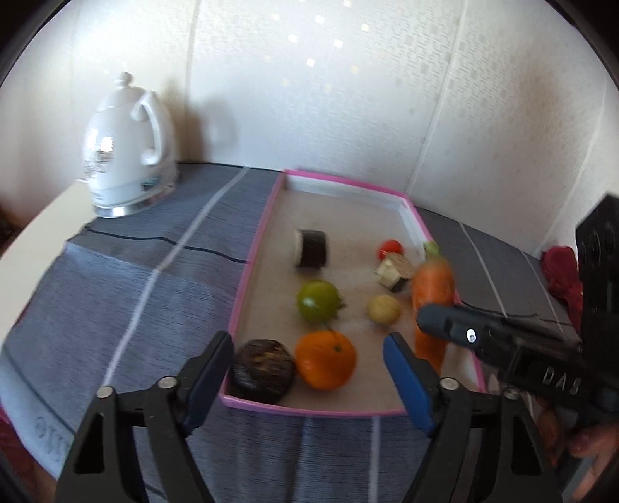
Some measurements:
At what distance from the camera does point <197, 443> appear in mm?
about 106 mm

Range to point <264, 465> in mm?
about 106 mm

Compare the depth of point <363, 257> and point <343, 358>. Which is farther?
point <363, 257>

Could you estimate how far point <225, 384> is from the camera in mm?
about 118 mm

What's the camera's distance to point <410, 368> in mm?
about 84 mm

